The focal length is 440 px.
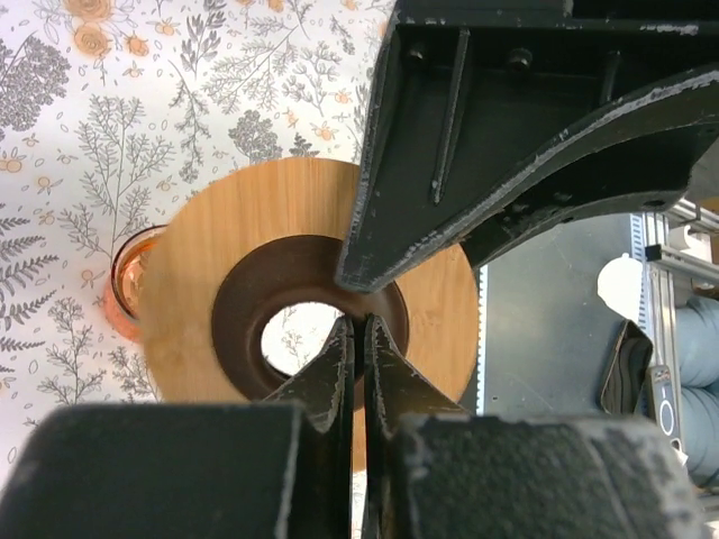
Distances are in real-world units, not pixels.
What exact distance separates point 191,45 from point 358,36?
21.7 centimetres

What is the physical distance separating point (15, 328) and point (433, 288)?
368 mm

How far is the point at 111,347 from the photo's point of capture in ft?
1.249

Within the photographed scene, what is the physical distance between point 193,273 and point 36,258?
0.319 m

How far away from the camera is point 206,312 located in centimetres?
14.1

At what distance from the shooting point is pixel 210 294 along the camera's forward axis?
0.459 ft

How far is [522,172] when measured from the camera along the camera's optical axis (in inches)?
4.53

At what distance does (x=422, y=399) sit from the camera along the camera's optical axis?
0.265 feet

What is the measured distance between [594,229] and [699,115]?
68.6cm

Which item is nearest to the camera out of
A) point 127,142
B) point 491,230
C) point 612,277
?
point 491,230

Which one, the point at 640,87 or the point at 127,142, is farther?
the point at 127,142

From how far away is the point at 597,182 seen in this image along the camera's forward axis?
0.156 meters

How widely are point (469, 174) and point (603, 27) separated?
0.046 meters

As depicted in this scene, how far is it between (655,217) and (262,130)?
0.747m

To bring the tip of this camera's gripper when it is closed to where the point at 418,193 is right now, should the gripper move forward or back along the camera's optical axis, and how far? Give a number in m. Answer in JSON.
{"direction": "back", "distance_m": 0.023}

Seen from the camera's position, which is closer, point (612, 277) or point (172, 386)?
point (172, 386)

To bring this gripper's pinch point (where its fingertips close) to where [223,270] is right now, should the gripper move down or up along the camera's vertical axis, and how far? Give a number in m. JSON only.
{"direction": "up", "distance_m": 0.020}

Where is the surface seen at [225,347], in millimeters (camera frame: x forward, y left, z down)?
(141, 45, 25)

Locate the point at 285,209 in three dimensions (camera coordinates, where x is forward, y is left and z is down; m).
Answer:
(0.137, 0.025, -0.019)

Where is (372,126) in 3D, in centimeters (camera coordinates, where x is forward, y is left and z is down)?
(12.9, -0.2, -4.2)

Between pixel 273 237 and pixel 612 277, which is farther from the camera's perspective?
pixel 612 277

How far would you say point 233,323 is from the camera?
0.140m

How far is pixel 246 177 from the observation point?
0.440 ft

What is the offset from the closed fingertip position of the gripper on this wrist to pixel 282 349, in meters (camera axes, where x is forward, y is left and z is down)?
(0.303, 0.084, 0.062)

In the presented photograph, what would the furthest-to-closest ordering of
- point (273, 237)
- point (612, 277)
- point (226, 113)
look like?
1. point (612, 277)
2. point (226, 113)
3. point (273, 237)

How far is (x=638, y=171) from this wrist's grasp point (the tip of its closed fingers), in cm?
11.3

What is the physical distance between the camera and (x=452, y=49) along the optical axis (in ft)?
0.408
